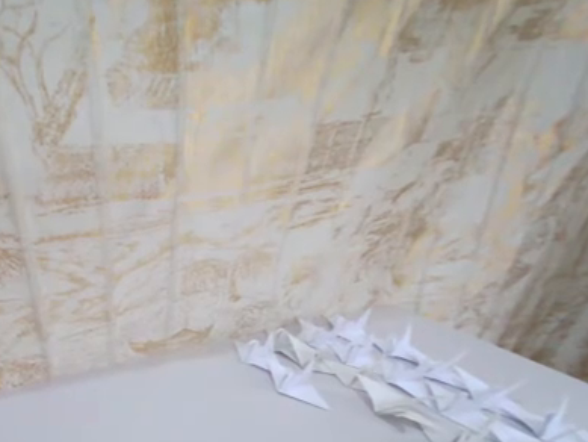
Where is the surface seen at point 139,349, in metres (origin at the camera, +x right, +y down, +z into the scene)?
(-0.160, 0.179, 0.464)

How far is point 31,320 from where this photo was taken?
0.360 meters

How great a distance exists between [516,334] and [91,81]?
91.8cm

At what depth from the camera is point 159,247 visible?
1.356 ft

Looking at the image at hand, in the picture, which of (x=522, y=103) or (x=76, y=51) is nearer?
(x=76, y=51)

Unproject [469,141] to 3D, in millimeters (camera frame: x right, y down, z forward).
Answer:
(189, -112, 675)

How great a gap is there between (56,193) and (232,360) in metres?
0.301

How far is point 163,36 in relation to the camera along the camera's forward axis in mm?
345

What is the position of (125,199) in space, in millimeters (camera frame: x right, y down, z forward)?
(-133, -25, 368)

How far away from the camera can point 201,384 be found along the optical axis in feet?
1.437

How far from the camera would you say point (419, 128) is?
585mm

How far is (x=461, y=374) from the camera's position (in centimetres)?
52.6

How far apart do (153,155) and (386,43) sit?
24.0cm

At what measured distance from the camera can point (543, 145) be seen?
734 millimetres

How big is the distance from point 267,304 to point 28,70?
38.9cm

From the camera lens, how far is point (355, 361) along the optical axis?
53.8 centimetres

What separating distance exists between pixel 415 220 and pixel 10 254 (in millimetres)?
506

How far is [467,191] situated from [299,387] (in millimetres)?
416

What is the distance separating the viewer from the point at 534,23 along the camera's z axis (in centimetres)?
64.6
